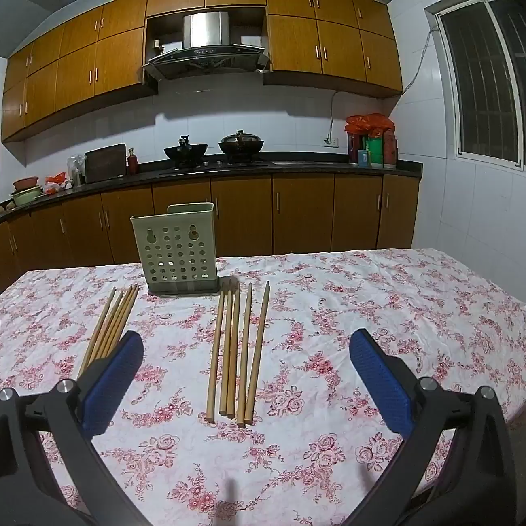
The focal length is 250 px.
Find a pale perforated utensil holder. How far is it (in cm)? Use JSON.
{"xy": [176, 243], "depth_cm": 38.7}
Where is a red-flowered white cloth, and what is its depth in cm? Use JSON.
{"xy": [320, 442], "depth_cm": 17.7}
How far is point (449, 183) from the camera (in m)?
1.199
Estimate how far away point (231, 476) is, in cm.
15.2
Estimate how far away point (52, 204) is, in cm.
140.3
